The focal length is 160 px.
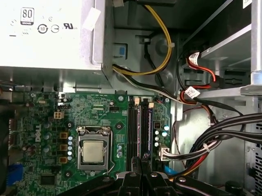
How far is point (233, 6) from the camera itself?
0.143 m

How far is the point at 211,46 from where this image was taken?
17.9cm

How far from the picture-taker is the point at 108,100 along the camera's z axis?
0.827 feet

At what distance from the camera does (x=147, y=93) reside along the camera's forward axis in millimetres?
263

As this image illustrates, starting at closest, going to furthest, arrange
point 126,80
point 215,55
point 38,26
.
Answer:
point 38,26 → point 215,55 → point 126,80

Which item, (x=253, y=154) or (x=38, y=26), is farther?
(x=253, y=154)

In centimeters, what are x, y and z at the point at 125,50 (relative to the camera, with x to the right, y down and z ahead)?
(-0.8, -8.2, 26.6)

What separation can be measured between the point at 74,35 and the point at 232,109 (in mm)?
189

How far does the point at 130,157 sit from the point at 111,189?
0.154 meters

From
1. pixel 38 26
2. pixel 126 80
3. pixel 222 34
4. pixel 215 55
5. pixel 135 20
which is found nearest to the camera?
pixel 38 26

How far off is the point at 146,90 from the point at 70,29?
0.170 m

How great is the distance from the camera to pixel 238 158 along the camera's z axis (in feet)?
0.930

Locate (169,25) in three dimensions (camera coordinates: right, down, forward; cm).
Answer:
(6.0, -11.4, 24.6)

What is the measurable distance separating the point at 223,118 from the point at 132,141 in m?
0.132

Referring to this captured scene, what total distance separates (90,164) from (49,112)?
10.1 centimetres

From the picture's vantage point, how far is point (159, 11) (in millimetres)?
207

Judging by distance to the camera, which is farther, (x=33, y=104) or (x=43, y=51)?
(x=33, y=104)

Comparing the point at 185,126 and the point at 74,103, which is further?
the point at 185,126

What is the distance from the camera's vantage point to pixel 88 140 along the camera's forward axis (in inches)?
9.60

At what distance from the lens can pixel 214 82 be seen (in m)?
0.184

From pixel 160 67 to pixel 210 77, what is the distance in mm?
61

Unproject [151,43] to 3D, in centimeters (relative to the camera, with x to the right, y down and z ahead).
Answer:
(3.6, -9.5, 26.9)

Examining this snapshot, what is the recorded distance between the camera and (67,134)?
24.0 centimetres
